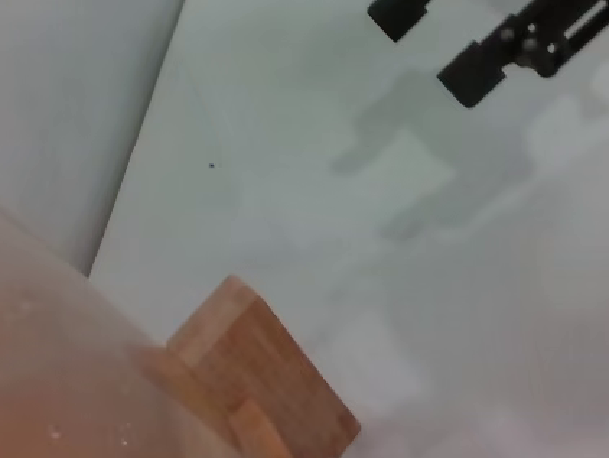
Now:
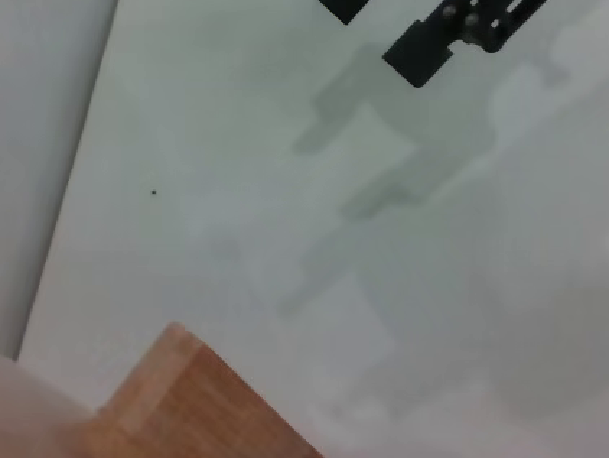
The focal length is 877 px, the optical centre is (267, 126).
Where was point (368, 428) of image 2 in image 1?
[395, 398]
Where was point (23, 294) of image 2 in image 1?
[87, 248]
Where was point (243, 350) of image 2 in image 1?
[284, 317]
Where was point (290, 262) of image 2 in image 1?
[335, 242]
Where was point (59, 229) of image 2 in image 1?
[124, 192]
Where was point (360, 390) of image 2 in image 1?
[390, 364]
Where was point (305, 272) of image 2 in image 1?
[348, 252]
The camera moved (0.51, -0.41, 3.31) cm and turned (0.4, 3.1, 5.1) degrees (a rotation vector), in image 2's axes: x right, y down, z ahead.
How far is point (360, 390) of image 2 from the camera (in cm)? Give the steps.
In image 1: (390, 364)
Lens distortion: small
With the camera's turn undone = (390, 364) rotated by (-0.4, -3.1, -5.1) degrees = (363, 359)
Parallax in y = 359 - 390 = -31 px
Pixels from centre = 359 - 126 = 233 px
Depth = (focal length · move down - pixels from centre · move ahead) / parallax = (877 · (-0.41) - 233 · 3.31) / (-31) = (-359.57 - 771.23) / (-31) = -1130.8 / (-31) = 36.5 cm
